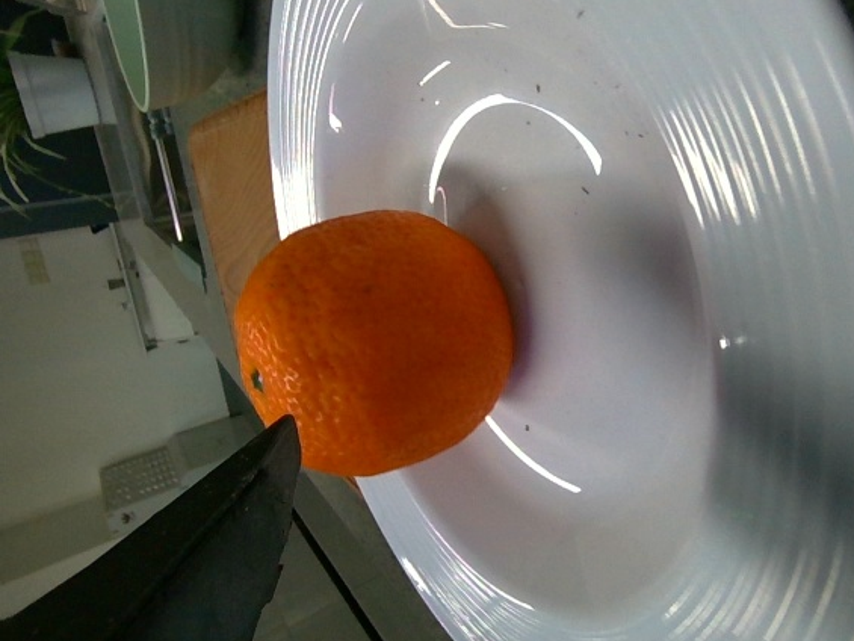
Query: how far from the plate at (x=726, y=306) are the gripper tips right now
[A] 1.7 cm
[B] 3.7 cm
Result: [B] 3.7 cm
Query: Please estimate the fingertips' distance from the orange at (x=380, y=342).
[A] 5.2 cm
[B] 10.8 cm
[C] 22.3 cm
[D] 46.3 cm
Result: [A] 5.2 cm
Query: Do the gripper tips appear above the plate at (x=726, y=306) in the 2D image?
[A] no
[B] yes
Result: [A] no
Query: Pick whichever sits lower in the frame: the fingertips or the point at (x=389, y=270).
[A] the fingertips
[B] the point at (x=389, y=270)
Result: [A] the fingertips
